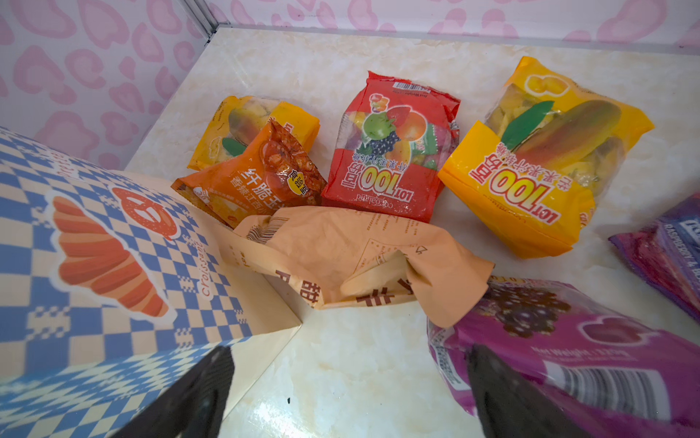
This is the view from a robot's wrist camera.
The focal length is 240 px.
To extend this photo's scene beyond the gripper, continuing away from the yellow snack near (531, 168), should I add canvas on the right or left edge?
Left
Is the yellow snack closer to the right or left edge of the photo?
Right
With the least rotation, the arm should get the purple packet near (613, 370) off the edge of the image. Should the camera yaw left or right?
Left
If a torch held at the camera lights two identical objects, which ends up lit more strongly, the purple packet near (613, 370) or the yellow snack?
The purple packet
